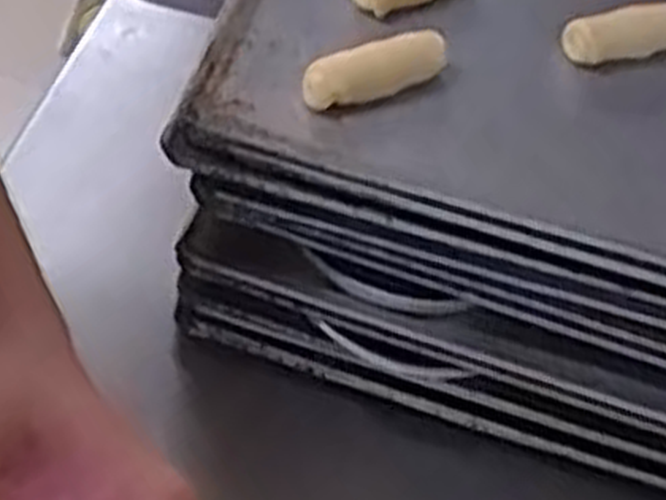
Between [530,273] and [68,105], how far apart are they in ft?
1.35

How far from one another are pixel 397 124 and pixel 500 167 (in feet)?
0.18

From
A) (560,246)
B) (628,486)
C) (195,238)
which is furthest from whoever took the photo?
(628,486)

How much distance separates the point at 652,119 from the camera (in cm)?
65.4

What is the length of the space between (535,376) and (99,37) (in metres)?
0.44

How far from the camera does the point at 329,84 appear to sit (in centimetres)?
60.4

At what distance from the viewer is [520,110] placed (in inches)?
25.41

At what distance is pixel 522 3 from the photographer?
2.358 ft

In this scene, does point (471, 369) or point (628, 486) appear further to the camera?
point (628, 486)

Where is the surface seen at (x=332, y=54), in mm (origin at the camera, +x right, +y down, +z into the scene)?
(0, -102, 617)

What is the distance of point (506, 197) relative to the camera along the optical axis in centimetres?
58.5

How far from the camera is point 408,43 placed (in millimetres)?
631

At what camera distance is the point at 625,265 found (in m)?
0.58

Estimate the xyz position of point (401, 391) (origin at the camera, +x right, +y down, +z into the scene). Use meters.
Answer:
(0.038, 0.079, 0.668)

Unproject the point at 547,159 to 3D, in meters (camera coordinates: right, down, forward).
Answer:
(0.109, -0.046, 0.612)

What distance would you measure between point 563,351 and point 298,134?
181 millimetres

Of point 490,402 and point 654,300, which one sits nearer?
point 654,300

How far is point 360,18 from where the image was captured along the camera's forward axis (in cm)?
66.0

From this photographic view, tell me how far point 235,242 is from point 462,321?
0.13 meters

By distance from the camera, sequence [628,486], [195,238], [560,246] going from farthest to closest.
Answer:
[628,486] > [195,238] > [560,246]

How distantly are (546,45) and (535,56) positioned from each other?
0.49 inches

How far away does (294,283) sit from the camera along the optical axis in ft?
2.06
